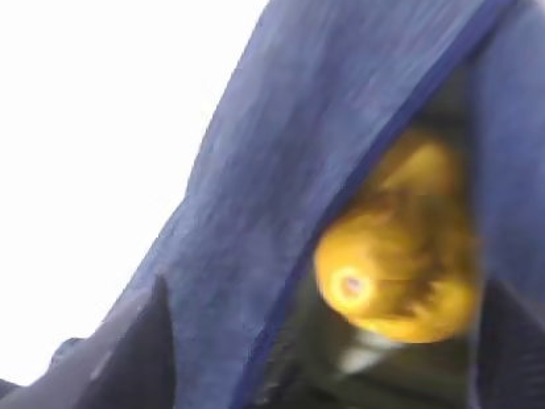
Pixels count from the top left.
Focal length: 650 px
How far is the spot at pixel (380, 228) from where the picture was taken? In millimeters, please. 177 millimeters.
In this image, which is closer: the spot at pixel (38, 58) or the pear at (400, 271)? The pear at (400, 271).
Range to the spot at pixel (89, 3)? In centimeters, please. 43 centimeters.
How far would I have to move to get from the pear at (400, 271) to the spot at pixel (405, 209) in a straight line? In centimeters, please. 2 centimeters.
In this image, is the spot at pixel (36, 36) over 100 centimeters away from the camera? No.
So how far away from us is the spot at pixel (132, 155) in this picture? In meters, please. 0.40 meters.
